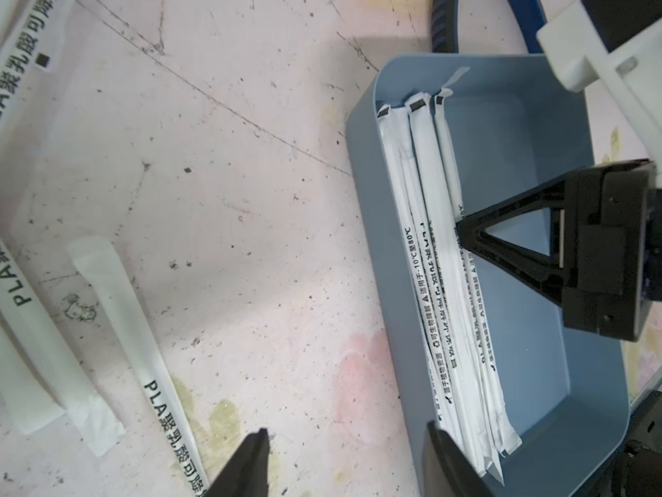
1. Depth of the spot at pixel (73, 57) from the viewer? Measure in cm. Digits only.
15.0
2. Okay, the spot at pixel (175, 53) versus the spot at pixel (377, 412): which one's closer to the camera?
spot at pixel (175, 53)
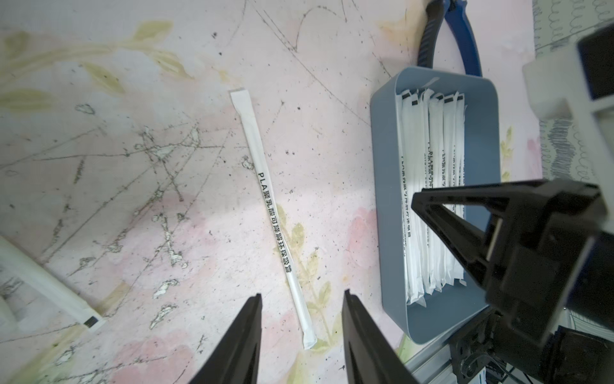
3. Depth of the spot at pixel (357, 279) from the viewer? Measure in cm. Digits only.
24.1
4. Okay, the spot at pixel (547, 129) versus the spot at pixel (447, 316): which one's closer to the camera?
spot at pixel (447, 316)
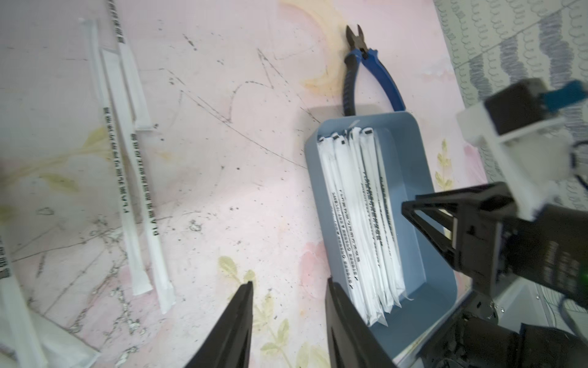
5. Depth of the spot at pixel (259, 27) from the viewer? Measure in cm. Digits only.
26.6
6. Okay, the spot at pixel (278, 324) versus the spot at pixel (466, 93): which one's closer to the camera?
spot at pixel (278, 324)
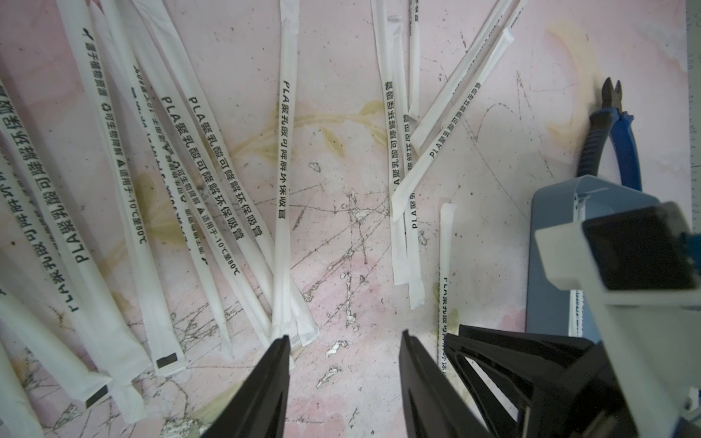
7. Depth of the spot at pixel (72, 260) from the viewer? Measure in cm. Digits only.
13.4
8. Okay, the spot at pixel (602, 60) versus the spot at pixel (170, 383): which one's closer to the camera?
spot at pixel (170, 383)
